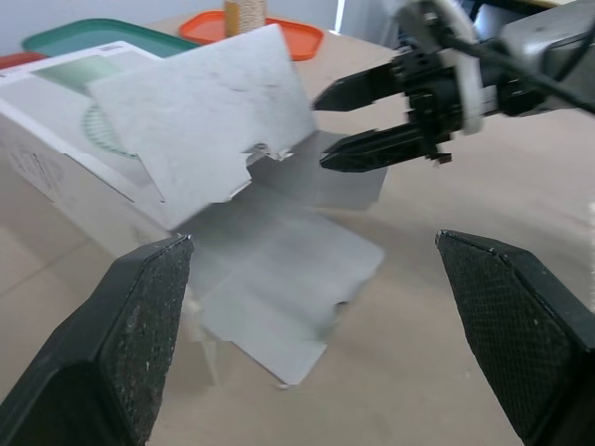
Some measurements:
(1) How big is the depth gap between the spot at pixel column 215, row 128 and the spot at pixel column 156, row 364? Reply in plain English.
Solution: The gap is 14.3 centimeters.
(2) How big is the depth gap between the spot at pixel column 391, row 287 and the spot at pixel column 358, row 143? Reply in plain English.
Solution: The gap is 3.8 centimeters.
